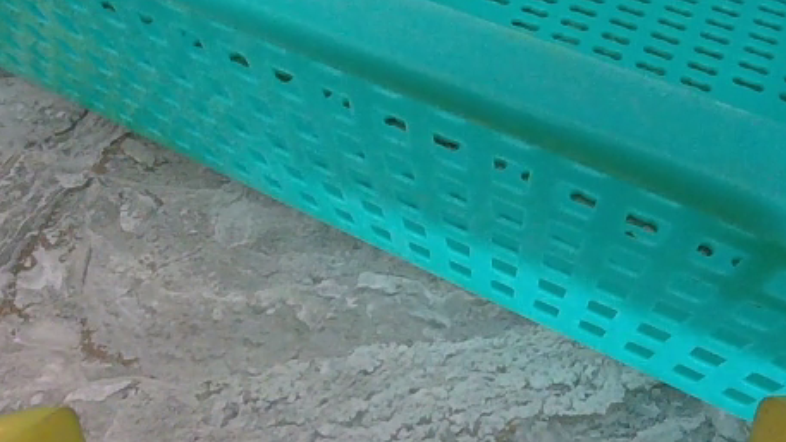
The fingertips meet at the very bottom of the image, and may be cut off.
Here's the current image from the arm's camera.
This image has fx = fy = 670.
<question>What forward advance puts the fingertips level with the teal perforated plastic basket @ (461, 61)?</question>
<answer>0.5 centimetres</answer>
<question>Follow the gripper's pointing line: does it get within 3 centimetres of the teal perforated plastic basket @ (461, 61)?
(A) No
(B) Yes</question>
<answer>(A)</answer>
